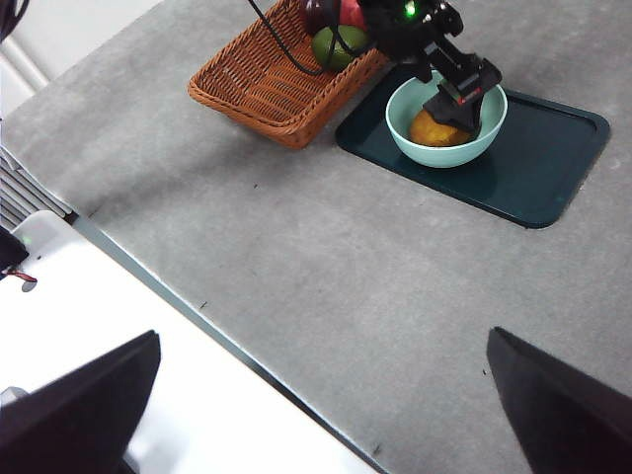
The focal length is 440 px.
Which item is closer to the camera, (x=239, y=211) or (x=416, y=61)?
(x=416, y=61)

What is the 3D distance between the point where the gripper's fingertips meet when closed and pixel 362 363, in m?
0.28

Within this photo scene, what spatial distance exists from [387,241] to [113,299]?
299 millimetres

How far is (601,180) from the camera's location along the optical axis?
438 millimetres

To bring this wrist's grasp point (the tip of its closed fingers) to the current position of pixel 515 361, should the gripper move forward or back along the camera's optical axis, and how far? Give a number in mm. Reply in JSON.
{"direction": "back", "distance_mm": 18}

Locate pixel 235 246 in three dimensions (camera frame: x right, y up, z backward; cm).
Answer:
(-9.7, -1.2, -48.8)

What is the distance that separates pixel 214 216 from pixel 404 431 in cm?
30.7

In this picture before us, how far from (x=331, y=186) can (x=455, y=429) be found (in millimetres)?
278

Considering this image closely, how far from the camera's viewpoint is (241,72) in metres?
0.60

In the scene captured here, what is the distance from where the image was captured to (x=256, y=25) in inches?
23.51

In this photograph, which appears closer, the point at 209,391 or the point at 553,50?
the point at 209,391

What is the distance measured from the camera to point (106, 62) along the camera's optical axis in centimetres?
75.3

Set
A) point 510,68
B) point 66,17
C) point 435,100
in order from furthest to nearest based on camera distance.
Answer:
1. point 66,17
2. point 510,68
3. point 435,100

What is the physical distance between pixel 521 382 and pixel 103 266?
502mm

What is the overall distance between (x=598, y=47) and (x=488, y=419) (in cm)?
46.2

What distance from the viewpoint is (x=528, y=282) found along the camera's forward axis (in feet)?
1.31

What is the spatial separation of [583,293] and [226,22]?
66.5 centimetres

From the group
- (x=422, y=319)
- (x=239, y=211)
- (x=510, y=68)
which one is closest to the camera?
(x=422, y=319)

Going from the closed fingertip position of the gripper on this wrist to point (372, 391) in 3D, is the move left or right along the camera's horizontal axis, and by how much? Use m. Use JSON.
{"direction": "right", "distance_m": 0.040}

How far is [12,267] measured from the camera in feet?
1.72

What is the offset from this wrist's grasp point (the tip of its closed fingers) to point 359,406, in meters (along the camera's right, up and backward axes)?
(0.029, -0.112, -0.247)

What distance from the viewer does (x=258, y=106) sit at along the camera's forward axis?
59.5 centimetres

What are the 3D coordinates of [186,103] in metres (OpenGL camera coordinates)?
(-0.200, 0.192, -0.647)

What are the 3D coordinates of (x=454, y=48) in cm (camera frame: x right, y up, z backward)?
(11.8, 16.8, -40.2)

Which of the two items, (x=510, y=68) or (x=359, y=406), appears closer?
(x=359, y=406)

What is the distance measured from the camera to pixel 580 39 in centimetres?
55.0

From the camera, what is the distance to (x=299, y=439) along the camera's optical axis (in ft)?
1.20
